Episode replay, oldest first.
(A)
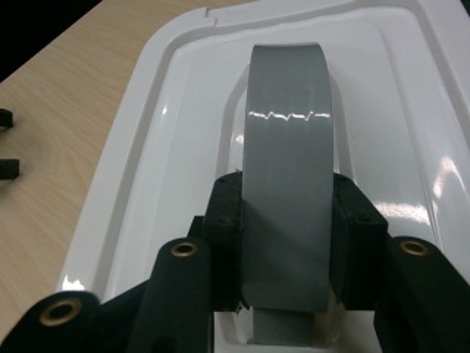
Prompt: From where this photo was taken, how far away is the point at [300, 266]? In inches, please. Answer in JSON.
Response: {"result_in": 3.7}

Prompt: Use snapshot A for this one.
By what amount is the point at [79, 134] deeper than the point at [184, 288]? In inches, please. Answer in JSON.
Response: {"result_in": 12.7}

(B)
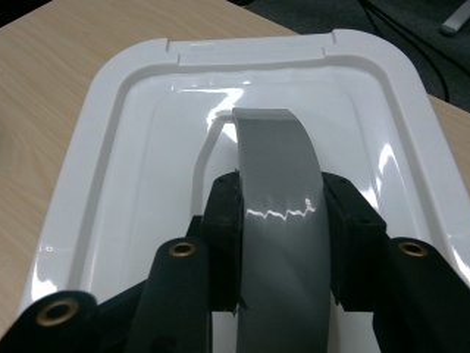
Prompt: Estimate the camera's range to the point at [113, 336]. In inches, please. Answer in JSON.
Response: {"result_in": 2.6}

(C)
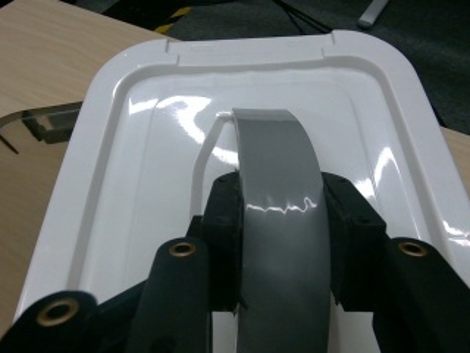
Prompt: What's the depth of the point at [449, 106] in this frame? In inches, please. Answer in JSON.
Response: {"result_in": 45.7}

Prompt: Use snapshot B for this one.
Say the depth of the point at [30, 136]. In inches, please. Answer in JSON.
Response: {"result_in": 14.6}

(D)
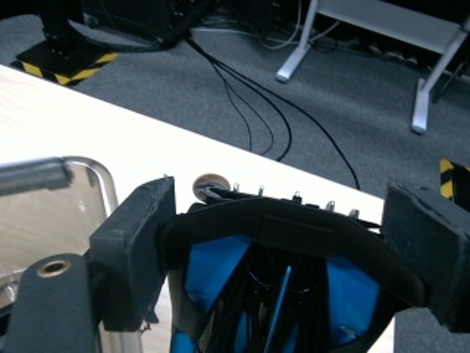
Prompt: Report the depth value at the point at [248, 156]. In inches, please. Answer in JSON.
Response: {"result_in": 18.3}

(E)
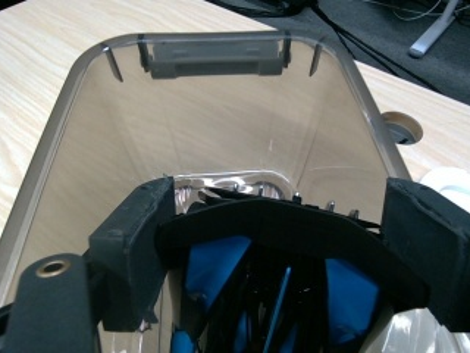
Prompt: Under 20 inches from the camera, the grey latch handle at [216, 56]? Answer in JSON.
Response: {"result": true}

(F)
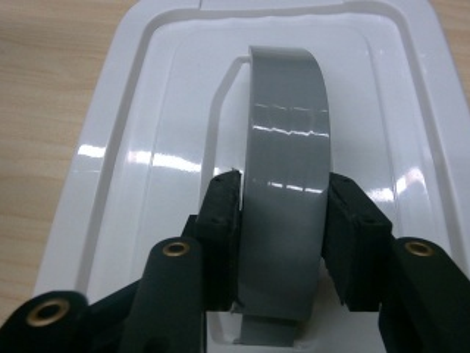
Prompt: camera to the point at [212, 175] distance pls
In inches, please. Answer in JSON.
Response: {"result_in": 5.4}

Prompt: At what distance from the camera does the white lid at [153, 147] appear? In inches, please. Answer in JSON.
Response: {"result_in": 5.8}

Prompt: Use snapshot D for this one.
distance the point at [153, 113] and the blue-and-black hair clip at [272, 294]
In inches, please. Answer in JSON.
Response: {"result_in": 55.1}

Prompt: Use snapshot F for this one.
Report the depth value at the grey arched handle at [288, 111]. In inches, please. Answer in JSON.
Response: {"result_in": 3.6}

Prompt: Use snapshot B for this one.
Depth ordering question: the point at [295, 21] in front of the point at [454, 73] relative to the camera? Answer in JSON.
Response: {"result": false}

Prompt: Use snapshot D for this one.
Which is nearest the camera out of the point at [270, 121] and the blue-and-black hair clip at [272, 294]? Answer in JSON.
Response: {"result": "blue-and-black hair clip at [272, 294]"}

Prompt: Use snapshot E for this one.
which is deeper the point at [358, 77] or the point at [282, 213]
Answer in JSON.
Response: {"result": "point at [358, 77]"}

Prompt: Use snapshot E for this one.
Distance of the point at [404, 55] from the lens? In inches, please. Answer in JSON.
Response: {"result_in": 55.8}

